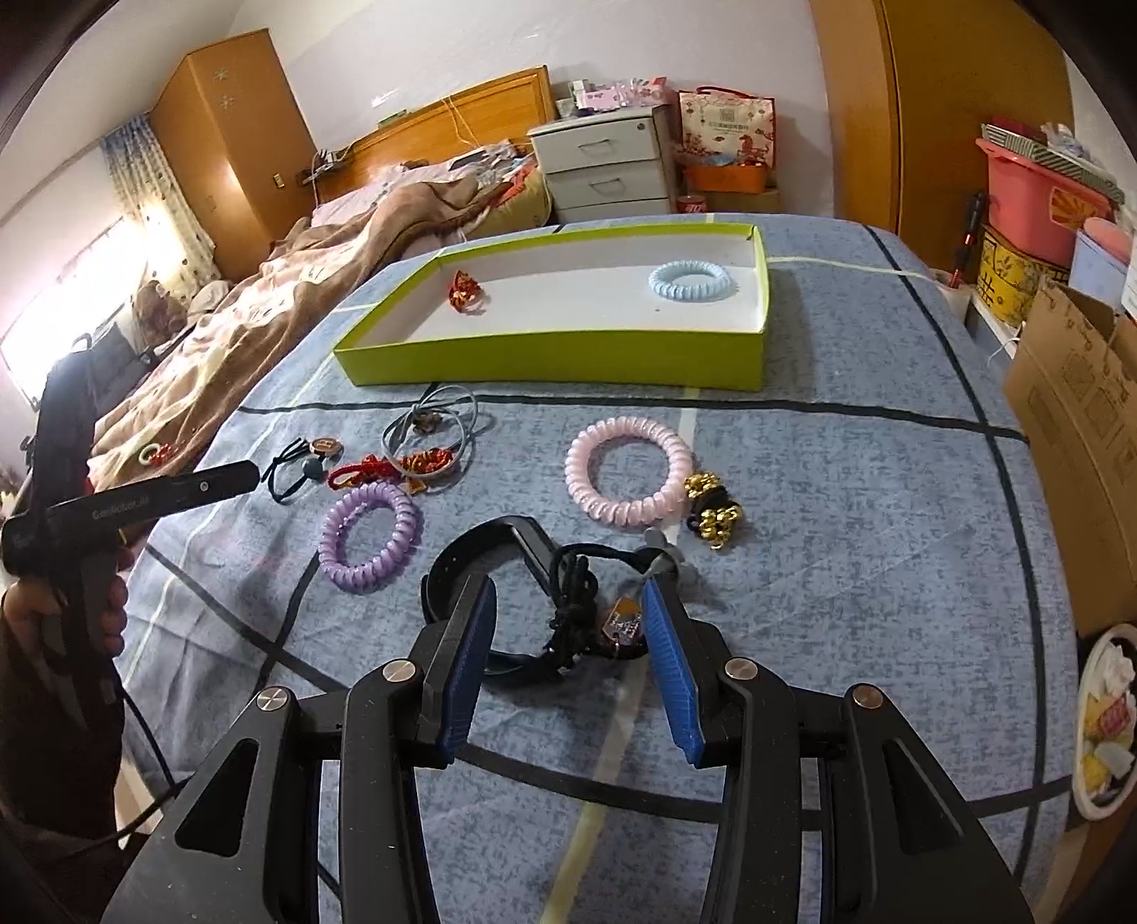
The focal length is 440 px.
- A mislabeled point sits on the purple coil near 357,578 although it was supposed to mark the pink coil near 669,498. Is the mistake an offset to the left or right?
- Left
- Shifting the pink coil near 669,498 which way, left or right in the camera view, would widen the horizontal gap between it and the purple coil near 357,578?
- Right
